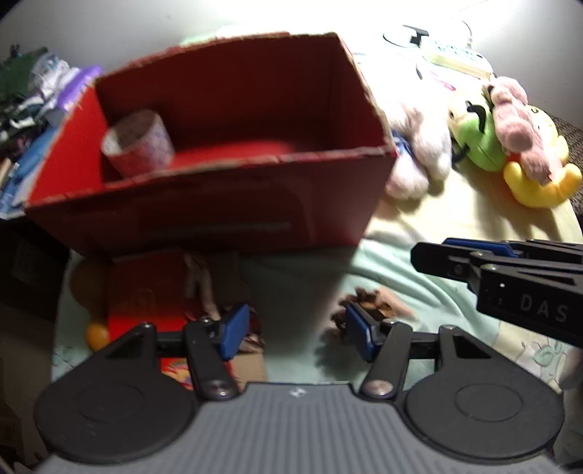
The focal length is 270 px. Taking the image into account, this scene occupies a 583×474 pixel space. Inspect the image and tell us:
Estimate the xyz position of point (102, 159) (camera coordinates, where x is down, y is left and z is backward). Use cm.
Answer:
(-10.2, 23.8, -25.7)

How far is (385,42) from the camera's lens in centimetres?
44.9

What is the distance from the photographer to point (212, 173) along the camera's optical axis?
13.6 cm

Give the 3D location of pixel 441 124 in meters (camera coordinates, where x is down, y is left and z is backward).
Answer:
(-0.119, -0.144, -0.228)

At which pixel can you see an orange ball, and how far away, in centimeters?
(97, 335), 17.7 centimeters

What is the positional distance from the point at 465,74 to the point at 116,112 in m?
0.636

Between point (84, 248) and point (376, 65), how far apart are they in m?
0.509

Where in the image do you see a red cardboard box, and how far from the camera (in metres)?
(204, 215), 0.171 metres

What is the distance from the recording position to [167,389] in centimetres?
5.5

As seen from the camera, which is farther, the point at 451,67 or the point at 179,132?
the point at 451,67

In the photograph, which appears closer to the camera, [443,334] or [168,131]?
[443,334]

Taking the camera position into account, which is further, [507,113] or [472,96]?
[472,96]

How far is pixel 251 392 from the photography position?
2.38 inches

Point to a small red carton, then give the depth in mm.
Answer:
(146,303), 179 mm

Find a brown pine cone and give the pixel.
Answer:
[368, 305]

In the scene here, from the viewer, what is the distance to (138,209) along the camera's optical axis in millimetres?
155

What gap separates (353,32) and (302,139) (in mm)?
411

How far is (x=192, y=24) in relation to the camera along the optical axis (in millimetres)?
450

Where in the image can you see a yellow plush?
(539,182)

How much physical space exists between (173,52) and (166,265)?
21.8cm

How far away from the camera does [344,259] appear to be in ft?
0.733

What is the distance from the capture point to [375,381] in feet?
0.210
